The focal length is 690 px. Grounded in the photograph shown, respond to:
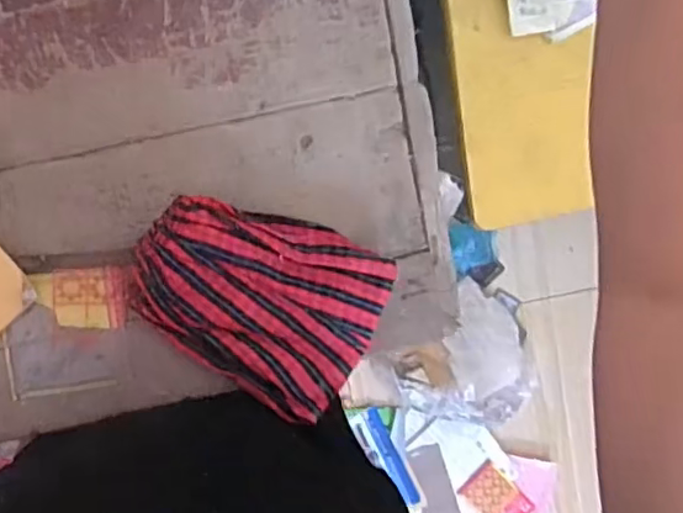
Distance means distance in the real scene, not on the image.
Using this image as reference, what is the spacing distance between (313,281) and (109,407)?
192mm

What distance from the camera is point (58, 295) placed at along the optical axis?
510mm

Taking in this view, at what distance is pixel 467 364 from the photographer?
1.36 m

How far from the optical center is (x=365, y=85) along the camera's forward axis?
22.41 inches

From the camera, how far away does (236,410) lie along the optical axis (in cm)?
57.8

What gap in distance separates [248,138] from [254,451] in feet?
0.84

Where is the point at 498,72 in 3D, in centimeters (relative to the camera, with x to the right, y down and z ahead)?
(12.3, -15.1, 61.1)

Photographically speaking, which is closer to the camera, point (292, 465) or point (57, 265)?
point (57, 265)

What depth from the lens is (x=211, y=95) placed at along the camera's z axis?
539mm

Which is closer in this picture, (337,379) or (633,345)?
(633,345)

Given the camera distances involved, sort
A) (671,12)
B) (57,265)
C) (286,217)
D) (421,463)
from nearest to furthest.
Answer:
(671,12)
(57,265)
(286,217)
(421,463)

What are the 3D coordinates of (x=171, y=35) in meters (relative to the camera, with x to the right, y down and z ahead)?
(-0.133, -0.172, 0.527)

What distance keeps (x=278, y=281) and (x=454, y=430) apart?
1.02 m

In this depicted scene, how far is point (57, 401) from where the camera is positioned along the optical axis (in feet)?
1.70

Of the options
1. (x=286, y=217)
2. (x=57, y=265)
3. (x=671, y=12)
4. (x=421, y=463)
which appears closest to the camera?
(x=671, y=12)

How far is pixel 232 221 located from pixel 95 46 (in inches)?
6.80

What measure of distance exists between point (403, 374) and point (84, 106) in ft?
3.16

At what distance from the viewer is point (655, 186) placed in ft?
0.96

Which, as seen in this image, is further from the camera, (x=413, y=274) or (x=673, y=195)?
(x=413, y=274)

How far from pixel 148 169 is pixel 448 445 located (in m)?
1.09

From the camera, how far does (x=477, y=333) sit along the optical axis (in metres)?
1.45

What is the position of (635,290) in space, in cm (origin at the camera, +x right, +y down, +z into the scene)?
(11.3, 1.4, 30.4)

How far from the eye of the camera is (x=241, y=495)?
0.56 meters
